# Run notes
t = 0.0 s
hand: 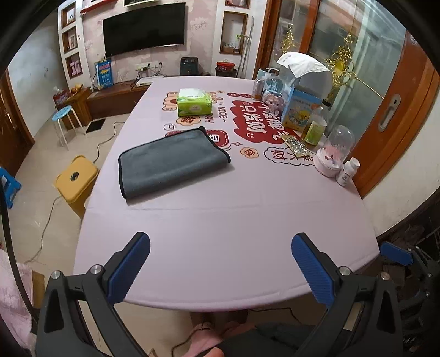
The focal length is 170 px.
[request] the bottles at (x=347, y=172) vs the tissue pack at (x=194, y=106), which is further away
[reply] tissue pack
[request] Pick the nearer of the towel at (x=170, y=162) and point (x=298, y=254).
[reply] point (x=298, y=254)
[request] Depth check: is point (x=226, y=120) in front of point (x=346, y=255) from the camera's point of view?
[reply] Nope.
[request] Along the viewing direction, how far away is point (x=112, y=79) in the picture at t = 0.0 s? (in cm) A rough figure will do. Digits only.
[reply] 172
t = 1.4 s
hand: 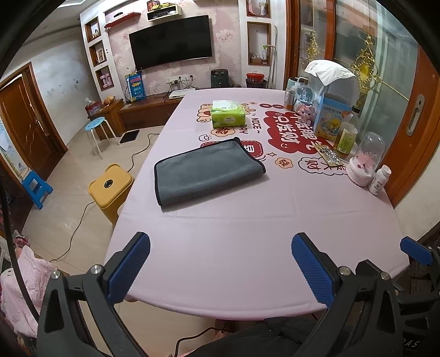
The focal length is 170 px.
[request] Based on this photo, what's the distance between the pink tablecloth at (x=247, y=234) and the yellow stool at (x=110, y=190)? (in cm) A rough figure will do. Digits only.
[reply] 90
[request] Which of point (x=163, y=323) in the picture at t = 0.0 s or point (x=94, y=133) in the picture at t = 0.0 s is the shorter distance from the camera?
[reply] point (x=163, y=323) in the picture at t = 0.0 s
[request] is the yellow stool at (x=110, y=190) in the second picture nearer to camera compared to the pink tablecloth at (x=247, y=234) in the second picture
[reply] Nope.
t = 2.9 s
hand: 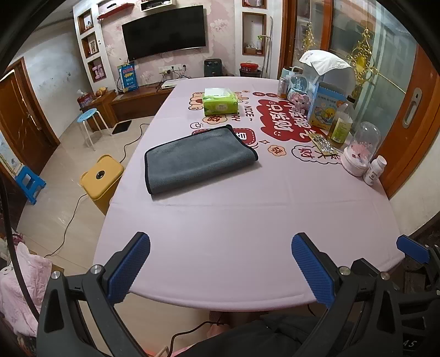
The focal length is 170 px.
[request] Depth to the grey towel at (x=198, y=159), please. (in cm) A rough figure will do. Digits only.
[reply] 46
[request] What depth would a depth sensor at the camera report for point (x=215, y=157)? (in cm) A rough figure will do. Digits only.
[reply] 45
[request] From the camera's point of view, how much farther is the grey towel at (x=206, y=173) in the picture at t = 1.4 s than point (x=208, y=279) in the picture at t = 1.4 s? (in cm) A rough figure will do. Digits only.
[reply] 17
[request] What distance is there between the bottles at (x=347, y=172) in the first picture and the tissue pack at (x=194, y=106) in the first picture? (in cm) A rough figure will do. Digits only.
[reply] 59
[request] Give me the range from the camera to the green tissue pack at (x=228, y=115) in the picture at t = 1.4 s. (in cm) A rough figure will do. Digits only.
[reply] 61
